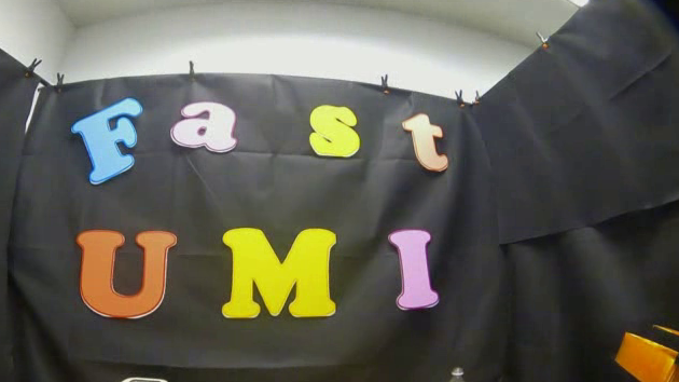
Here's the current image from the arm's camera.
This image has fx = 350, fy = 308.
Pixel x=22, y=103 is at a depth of 79.8 centimeters.
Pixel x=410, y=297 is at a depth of 103.5 centimeters.
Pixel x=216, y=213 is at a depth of 97.4 centimeters.
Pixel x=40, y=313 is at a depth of 65.7 centimeters.
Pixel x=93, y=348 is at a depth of 68.5 centimeters.
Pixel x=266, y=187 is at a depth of 105.3 centimeters.
